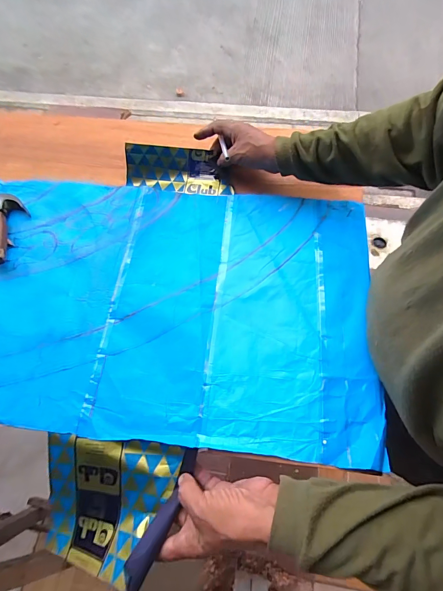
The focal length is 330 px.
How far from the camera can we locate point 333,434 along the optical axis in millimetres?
429

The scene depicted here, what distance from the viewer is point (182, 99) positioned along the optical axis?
2154 millimetres

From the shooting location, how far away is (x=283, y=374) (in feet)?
1.508

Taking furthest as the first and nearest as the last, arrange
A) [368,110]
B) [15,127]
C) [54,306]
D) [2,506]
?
1. [368,110]
2. [2,506]
3. [15,127]
4. [54,306]

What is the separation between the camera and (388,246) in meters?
1.607

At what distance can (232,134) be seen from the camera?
0.536 meters

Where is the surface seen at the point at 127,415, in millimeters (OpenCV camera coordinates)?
(-122, 155, 456)

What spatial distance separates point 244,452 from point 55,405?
0.845ft

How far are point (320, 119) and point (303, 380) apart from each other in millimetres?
2122

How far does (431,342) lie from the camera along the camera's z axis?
0.925 ft

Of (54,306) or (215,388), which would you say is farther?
(54,306)

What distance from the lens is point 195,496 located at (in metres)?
0.381

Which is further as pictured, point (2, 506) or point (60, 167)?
point (2, 506)

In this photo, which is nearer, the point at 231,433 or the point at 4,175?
the point at 231,433

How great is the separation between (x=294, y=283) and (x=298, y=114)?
1995 mm

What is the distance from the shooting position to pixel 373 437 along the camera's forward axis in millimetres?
416

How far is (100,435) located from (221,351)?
0.186m

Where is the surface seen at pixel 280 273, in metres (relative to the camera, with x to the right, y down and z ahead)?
(0.094, -0.037, 0.516)

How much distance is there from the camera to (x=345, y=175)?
480 mm

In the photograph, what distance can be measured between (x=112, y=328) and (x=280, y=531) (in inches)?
12.84

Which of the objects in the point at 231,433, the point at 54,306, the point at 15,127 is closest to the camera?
the point at 231,433

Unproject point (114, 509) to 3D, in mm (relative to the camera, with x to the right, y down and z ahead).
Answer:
(-137, 273, 461)

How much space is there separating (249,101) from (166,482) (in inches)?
95.93
